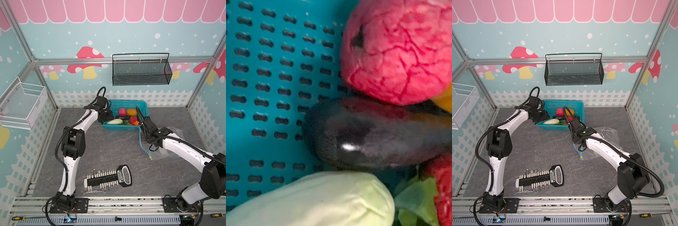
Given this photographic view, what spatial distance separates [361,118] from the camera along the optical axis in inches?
6.81

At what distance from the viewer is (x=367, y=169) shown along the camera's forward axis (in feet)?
0.57

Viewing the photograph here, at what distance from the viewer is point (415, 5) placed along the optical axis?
17.7 cm

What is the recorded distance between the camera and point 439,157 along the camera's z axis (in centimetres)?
21.2

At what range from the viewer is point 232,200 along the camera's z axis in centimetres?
16.7

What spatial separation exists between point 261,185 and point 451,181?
12.9 centimetres

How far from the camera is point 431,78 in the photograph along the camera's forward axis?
0.18m

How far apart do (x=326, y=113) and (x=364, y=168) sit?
0.04 metres

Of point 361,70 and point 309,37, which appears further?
point 309,37

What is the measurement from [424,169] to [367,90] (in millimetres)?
69

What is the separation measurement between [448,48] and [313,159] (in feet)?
0.34

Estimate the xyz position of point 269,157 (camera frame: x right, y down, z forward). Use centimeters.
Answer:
(-4.9, 2.9, 18.5)

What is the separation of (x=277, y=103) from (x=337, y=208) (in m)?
0.08

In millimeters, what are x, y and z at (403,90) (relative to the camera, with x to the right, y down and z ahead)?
(37, -11, 186)

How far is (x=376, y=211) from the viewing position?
0.504 ft

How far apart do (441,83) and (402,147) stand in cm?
4.2

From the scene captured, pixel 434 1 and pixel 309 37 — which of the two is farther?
pixel 309 37

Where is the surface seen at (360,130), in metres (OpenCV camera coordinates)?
(0.011, 0.011, 0.170)

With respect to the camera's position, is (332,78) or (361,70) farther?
(332,78)

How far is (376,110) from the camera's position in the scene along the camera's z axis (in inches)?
7.10

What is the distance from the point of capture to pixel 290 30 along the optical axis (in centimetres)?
20.2
